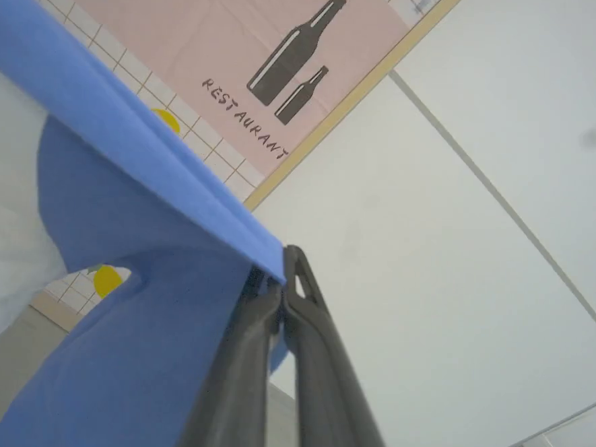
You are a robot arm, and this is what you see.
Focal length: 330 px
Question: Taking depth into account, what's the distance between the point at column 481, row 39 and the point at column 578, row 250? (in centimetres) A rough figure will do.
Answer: 52

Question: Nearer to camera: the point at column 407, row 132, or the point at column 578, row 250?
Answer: point at column 407, row 132

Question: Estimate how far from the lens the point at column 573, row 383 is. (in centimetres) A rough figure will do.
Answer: 94

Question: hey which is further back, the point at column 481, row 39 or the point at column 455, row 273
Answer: point at column 455, row 273

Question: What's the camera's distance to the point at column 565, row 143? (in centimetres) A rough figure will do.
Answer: 68

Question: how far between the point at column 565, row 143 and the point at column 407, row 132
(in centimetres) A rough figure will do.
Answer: 31

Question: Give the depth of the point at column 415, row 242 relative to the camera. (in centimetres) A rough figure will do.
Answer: 79

